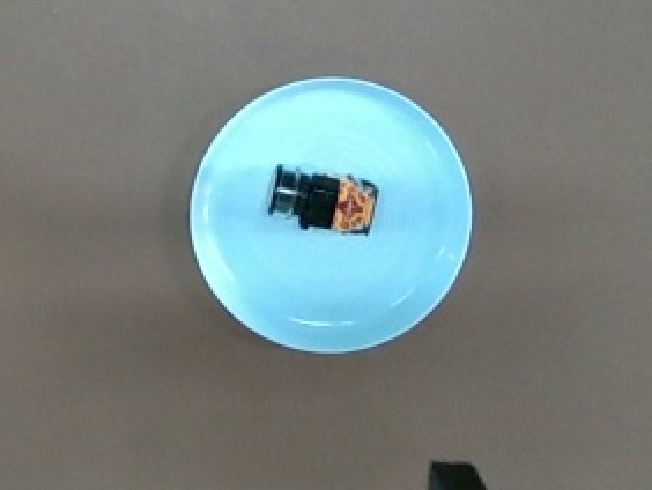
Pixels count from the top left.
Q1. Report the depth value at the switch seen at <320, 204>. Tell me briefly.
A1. 58.0 cm or so.

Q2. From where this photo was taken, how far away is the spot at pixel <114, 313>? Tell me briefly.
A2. 61.4 cm.

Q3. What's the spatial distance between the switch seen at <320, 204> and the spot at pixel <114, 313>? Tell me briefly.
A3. Somewhere around 16.3 cm.

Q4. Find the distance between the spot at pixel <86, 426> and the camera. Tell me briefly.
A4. Looks like 63.1 cm.

